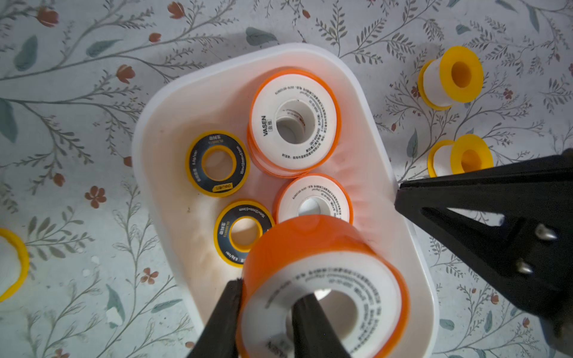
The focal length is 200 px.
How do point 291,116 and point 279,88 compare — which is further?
point 291,116

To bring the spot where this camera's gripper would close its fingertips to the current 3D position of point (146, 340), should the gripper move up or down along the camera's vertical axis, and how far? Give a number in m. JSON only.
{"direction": "down", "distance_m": 0.088}

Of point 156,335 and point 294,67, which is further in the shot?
point 156,335

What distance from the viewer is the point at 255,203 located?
0.594ft

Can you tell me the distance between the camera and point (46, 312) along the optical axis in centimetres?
16.9

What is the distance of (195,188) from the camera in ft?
0.566

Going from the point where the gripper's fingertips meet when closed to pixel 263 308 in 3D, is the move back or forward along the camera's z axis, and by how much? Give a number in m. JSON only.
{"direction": "back", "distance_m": 0.022}

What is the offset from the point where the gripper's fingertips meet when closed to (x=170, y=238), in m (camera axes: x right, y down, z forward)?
(-0.064, -0.015, 0.030)

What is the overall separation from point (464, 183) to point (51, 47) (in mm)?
336

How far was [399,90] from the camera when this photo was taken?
23.1cm

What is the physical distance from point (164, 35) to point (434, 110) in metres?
0.305

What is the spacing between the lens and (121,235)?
182mm

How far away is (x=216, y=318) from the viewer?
0.072 m

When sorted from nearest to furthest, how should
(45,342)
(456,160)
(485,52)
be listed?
(45,342), (456,160), (485,52)

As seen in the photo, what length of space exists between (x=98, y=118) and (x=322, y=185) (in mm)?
207

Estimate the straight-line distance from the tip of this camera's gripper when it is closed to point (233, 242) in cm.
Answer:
8.9

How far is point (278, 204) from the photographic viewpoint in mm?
180

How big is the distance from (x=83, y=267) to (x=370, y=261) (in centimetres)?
23.0

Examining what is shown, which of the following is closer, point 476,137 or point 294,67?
point 294,67

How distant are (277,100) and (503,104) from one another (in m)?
0.312

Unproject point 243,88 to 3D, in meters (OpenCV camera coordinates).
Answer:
(-0.024, -0.069, 0.165)

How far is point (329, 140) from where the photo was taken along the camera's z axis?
0.159 m

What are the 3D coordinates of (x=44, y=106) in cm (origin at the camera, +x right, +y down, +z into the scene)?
(-19.8, -5.8, 17.4)

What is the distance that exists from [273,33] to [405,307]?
235 mm

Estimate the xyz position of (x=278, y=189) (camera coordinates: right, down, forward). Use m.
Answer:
(0.005, 0.011, 0.199)

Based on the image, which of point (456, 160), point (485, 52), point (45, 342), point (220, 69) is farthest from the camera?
point (485, 52)

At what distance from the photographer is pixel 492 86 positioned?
25.5cm
